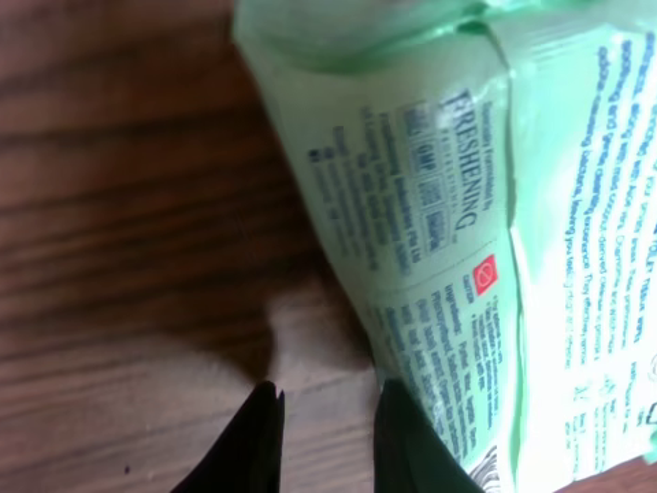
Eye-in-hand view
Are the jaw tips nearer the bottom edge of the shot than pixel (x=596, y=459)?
No
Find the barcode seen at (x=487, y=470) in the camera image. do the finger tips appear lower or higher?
Higher
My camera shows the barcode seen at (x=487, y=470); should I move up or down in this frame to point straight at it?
Down
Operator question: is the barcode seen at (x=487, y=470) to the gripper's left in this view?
No
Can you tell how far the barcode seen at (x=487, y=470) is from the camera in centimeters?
Approximately 11.8 centimeters
